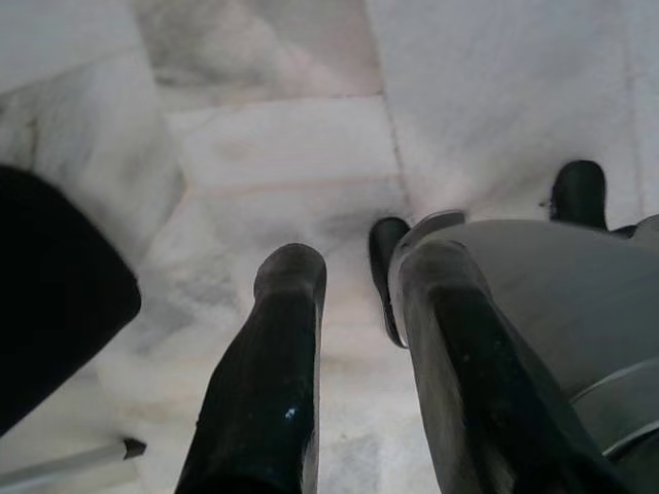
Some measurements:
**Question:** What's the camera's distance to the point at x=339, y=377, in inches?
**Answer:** Approx. 24.5 in.

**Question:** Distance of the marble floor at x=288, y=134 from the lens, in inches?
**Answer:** Approx. 22.5 in.

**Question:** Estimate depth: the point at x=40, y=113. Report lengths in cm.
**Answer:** Approx. 59.7 cm.

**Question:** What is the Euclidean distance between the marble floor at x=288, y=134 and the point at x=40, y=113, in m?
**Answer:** Approx. 0.368 m.

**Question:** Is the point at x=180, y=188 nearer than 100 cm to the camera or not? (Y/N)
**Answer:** Y.

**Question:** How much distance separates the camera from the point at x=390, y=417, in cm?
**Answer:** Approx. 63.0 cm.

